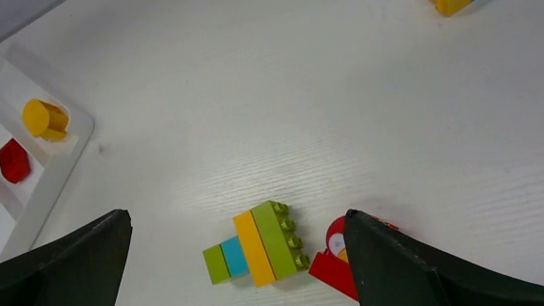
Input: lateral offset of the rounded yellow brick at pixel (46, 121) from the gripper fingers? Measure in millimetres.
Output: left by 240
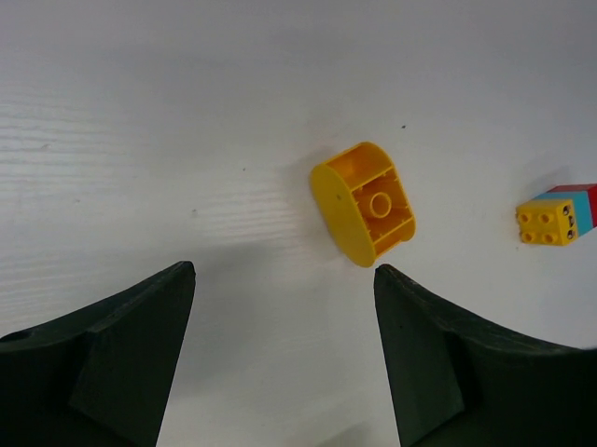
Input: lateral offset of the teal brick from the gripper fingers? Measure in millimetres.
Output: right by 212
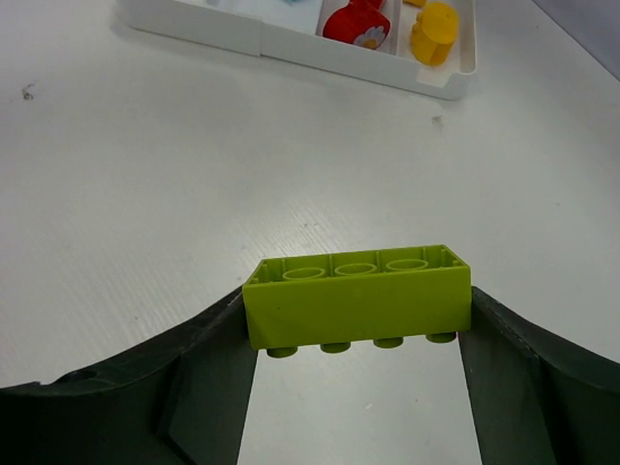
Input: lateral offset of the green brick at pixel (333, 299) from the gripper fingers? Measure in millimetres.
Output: left by 7
